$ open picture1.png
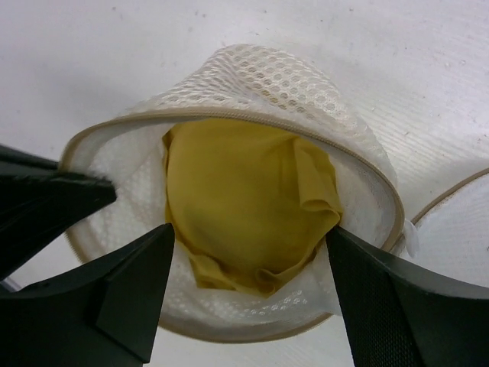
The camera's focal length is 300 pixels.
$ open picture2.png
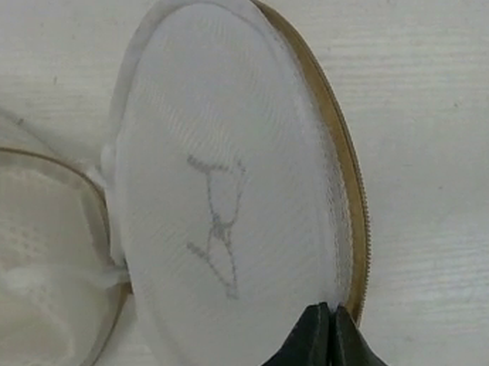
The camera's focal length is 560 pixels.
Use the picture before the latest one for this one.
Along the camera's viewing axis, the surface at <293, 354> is 0.25m out.
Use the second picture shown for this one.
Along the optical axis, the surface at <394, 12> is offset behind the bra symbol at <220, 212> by 0.09m.
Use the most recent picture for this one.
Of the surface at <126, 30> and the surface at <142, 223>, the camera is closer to the surface at <142, 223>.
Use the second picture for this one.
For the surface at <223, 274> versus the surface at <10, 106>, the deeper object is the surface at <10, 106>.
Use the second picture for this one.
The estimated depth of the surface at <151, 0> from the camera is 0.29m.
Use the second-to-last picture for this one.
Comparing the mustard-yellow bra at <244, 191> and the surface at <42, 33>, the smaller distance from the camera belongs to the mustard-yellow bra at <244, 191>.
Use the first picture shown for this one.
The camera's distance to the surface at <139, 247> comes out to 0.11m.
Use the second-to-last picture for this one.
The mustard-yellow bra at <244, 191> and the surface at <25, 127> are 0.30m apart.
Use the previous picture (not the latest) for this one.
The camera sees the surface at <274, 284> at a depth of 0.16m.
